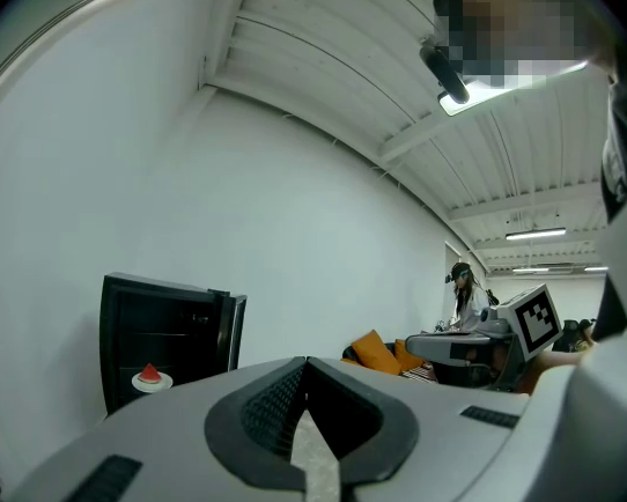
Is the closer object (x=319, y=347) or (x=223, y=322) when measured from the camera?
(x=223, y=322)

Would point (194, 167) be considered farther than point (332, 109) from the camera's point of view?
No

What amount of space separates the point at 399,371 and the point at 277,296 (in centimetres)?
133.7

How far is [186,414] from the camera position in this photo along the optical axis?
0.039 m

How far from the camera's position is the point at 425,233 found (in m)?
2.380

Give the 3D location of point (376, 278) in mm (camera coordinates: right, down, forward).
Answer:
(660, 277, 1755)

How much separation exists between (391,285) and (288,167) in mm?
1610

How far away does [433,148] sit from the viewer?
65.77 inches

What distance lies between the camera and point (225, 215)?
1.153 m

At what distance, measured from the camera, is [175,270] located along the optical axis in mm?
937

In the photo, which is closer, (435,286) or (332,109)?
(332,109)

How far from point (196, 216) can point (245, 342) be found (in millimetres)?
963

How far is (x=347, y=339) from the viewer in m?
1.498

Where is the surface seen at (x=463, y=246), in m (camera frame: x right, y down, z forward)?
(3.277, -0.154, 3.199)

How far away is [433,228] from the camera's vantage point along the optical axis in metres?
2.540

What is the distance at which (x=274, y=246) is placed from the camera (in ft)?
4.281

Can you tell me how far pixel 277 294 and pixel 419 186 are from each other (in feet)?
7.792
